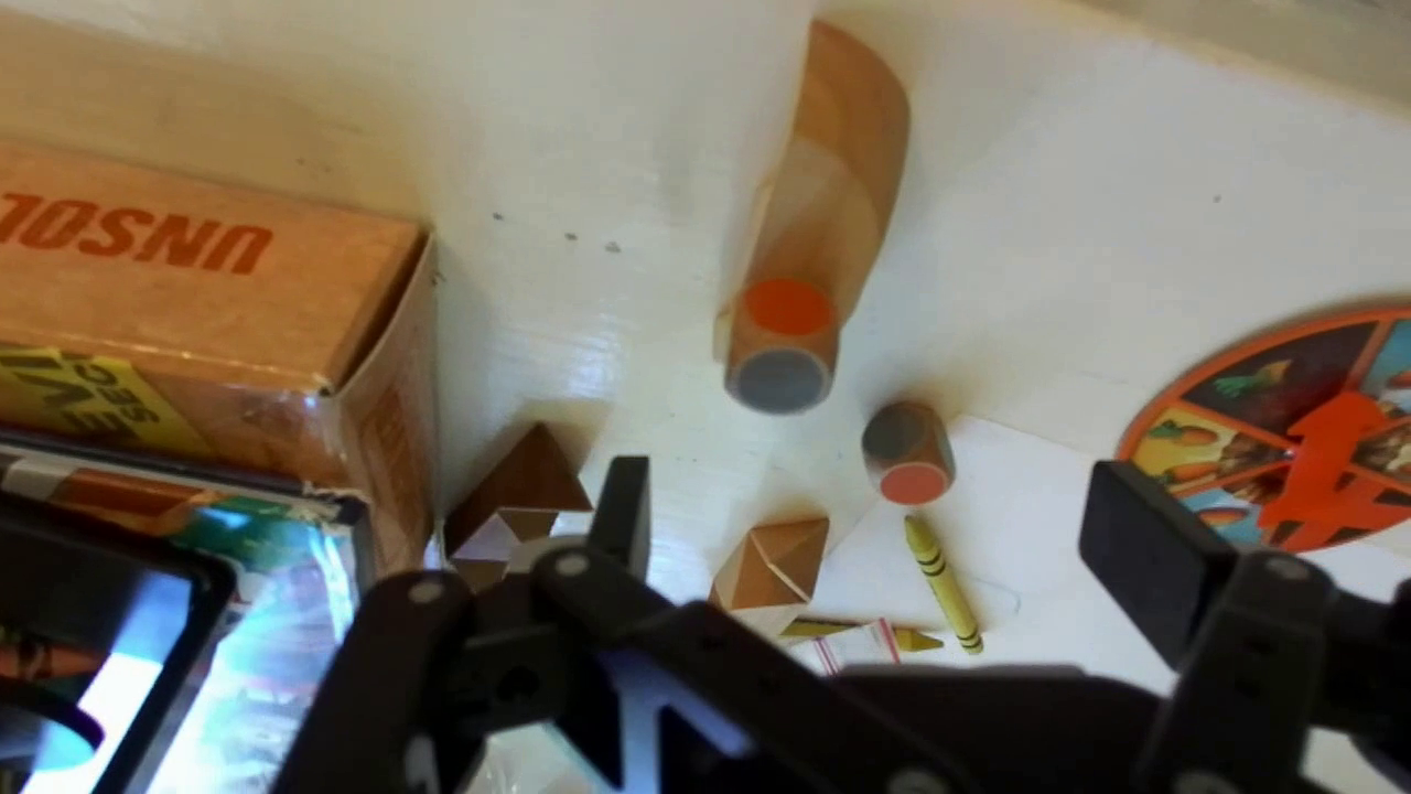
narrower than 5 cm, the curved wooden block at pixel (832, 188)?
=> Yes.
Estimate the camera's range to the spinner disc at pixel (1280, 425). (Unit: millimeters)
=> It's 197 mm away.
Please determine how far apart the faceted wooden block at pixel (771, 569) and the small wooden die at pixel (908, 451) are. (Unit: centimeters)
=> I get 6.6 cm.
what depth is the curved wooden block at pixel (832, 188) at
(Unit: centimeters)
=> 13.7 cm.
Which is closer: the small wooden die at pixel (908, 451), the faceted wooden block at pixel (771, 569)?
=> the small wooden die
